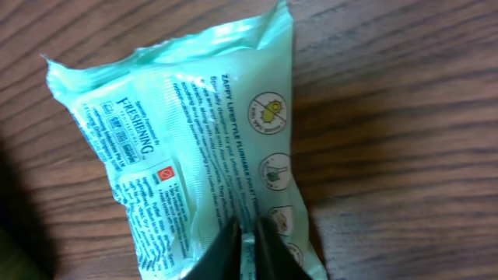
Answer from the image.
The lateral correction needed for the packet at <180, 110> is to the left.
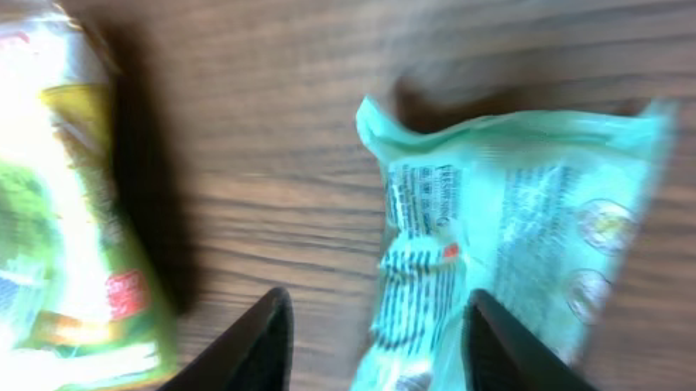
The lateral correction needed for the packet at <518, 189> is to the right.
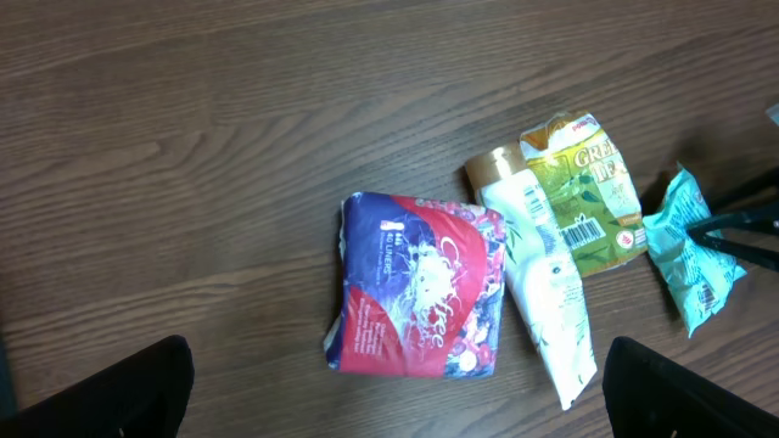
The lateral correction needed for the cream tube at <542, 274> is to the right.
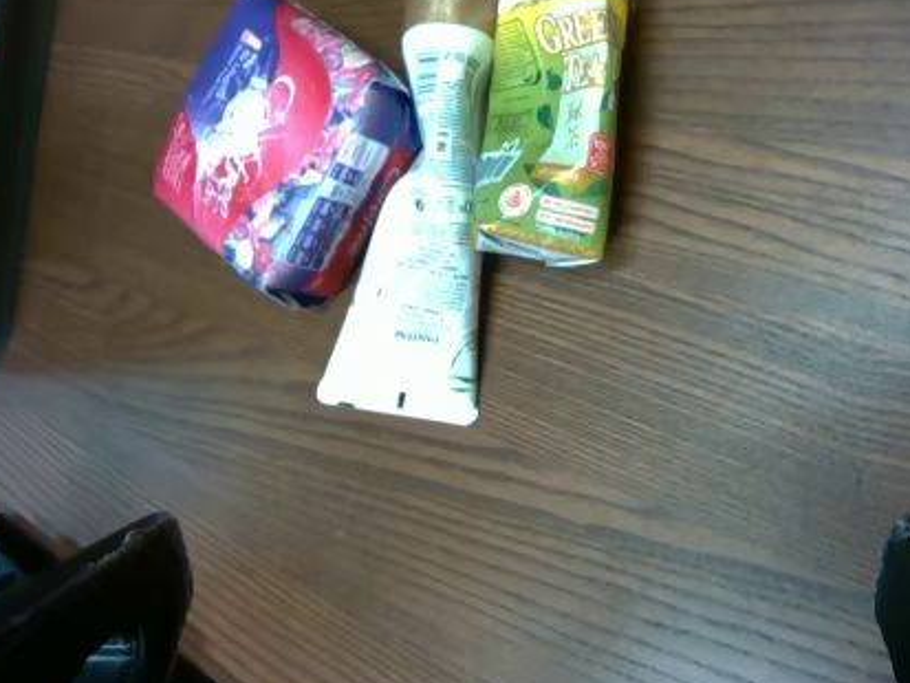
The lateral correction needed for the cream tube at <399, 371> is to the left.
